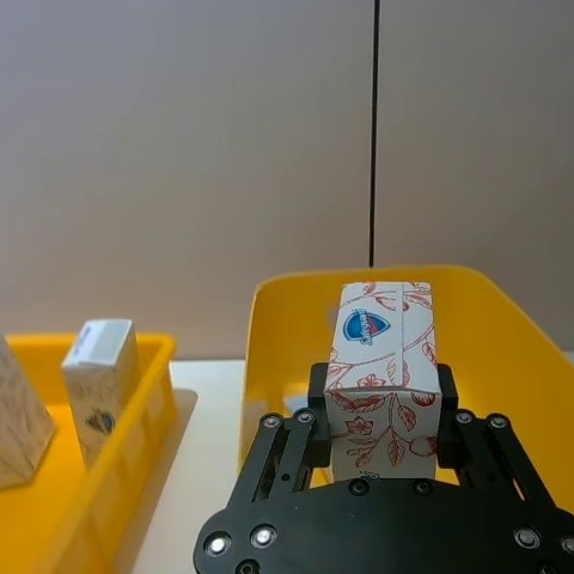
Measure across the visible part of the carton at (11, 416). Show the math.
Physical size ≈ 9.9 cm
Edge pixels: (11, 349), (11, 486)
Apparent size = 486 − 349 = 137 px
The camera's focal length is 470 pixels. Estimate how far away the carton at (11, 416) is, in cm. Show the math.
Distance = focal length × physical size / apparent size = 470 × 9.9 / 137 = 34.0 cm
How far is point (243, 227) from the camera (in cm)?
43.9
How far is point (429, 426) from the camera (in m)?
0.148
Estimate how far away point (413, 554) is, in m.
0.102
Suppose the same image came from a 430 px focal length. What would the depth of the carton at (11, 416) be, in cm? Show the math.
Distance = focal length × physical size / apparent size = 430 × 9.9 / 137 = 31.1 cm
